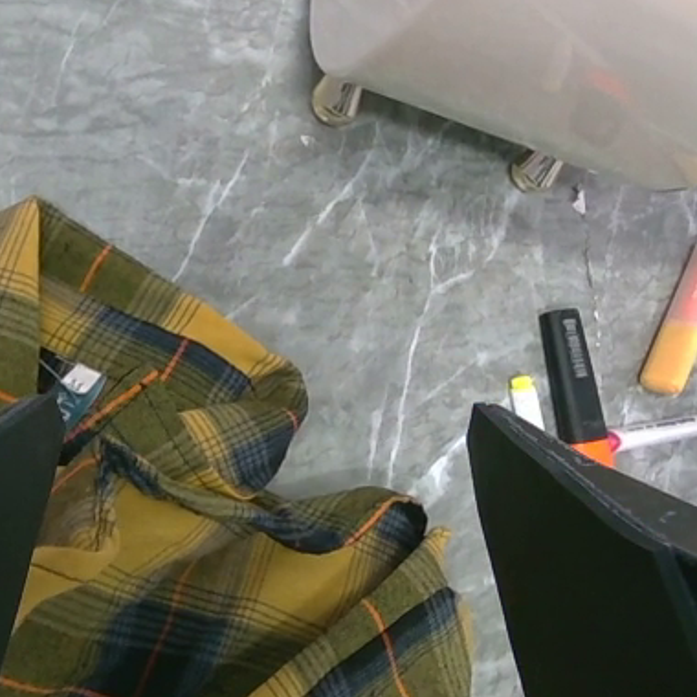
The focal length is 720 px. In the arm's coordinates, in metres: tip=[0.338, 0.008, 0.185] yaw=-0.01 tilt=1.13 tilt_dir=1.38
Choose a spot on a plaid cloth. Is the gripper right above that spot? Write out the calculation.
Plaid cloth: at (213, 620)
Where the gripper would land: (163, 441)
Offset right in the image: about 0.035 m
Offset up in the image: about -0.068 m
Image right, in the arm's axes = (cos(yaw), sin(yaw)) = (cos(-0.01), sin(-0.01)) = (1.000, -0.010)
Image up, in the arm's axes = (-sin(yaw), cos(yaw)) = (0.010, 1.000)
Move = offset right * image right + offset up * image up = 0.035 * (1.000, -0.010) + (-0.068) * (0.010, 1.000) = (0.034, -0.068) m
Goal = tip + move = (0.338, 0.008) + (0.034, -0.068) = (0.372, -0.060) m
Length of the move = sqrt(0.034^2 + (-0.068)^2) = 0.076 m
Lined up (within 0.02 m)? 0.076 >= 0.02, so no
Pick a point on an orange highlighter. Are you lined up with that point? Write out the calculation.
Orange highlighter: at (674, 353)
Where the gripper would land: (163, 441)
Offset right in the image: about 0.305 m
Offset up in the image: about 0.065 m
Image right, in the arm's axes = (cos(yaw), sin(yaw)) = (cos(-0.01), sin(-0.01)) = (1.000, -0.010)
Image up, in the arm's axes = (-sin(yaw), cos(yaw)) = (0.010, 1.000)
Move = offset right * image right + offset up * image up = 0.305 * (1.000, -0.010) + 0.065 * (0.010, 1.000) = (0.306, 0.062) m
Goal = tip + move = (0.338, 0.008) + (0.306, 0.062) = (0.644, 0.070) m
Length of the move = sqrt(0.306^2 + 0.062^2) = 0.312 m
Lined up (within 0.02 m)? 0.312 >= 0.02, so no
